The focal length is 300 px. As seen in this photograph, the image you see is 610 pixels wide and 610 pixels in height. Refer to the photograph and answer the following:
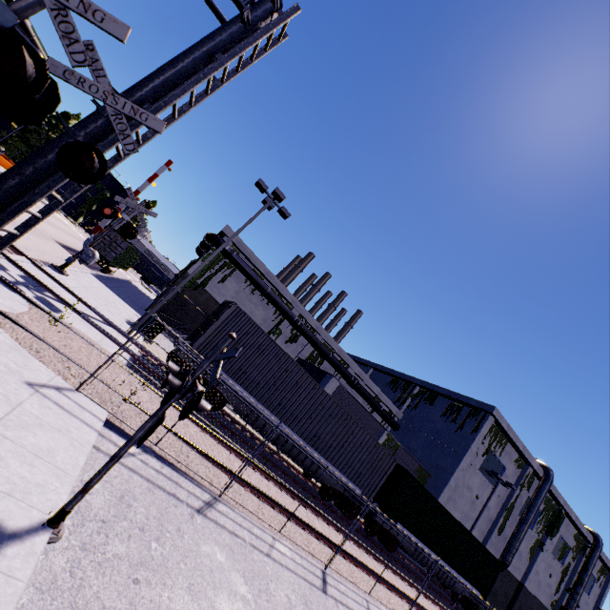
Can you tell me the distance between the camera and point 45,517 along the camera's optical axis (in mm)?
3396

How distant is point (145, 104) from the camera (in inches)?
223

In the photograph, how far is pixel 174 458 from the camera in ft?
22.9

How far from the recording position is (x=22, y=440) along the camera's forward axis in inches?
160

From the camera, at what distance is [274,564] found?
22.4 feet

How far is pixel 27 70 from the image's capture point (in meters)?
3.76

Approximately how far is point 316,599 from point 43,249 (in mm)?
20442

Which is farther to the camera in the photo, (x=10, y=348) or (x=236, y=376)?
(x=236, y=376)

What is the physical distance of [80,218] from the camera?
61719 mm

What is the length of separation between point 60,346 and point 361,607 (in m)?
10.6

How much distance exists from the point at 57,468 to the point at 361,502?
15.4 m

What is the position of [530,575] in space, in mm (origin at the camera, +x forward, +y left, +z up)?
(35594, -26306, -31534)

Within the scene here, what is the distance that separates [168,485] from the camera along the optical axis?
6.21 m

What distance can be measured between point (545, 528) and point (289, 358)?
4562cm

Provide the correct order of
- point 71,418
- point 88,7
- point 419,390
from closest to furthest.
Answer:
point 88,7
point 71,418
point 419,390

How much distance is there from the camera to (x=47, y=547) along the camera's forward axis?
364 centimetres

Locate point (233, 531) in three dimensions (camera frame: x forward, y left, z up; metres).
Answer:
(6.62, 1.56, -4.92)

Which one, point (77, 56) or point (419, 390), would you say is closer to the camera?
point (77, 56)

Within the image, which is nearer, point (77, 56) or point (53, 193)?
point (77, 56)

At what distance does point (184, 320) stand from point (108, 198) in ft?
174

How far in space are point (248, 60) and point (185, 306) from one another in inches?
958

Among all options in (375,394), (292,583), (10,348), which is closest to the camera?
(10,348)

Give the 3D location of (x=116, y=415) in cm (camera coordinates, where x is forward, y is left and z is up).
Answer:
(664, 410, -240)
